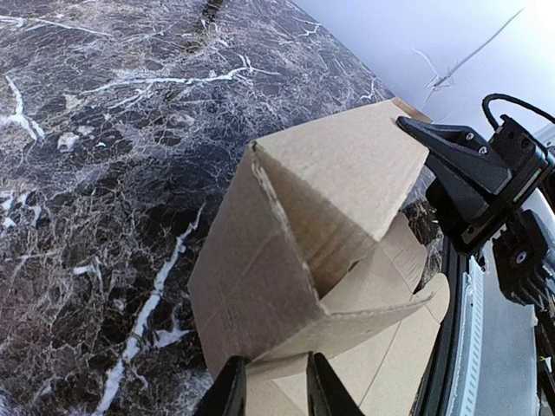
For alignment with the paper box @ (321,186), is a rightward move of the end effector required? Reply YES or NO. -> YES
What's the approach distance from the fingertips to the paper box @ (321,186)? -> It's 18 millimetres.
